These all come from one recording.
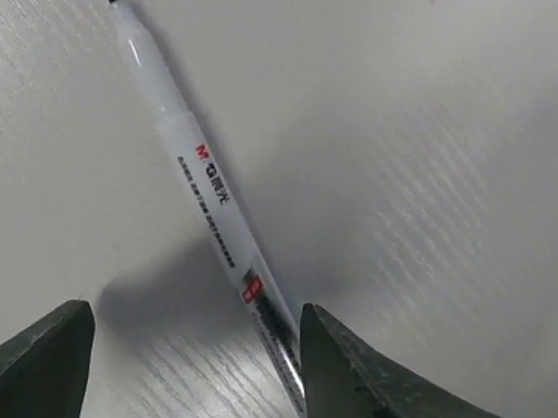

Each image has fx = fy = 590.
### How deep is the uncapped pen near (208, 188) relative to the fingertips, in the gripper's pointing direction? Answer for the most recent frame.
0.020 metres.

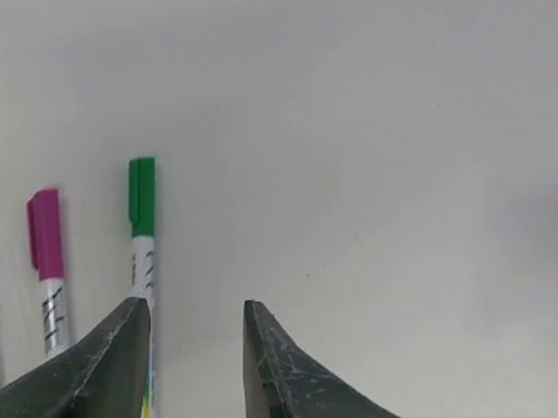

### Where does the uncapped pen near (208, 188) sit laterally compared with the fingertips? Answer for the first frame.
Left: 0.004 metres.

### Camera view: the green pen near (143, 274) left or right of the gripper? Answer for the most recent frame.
Left.

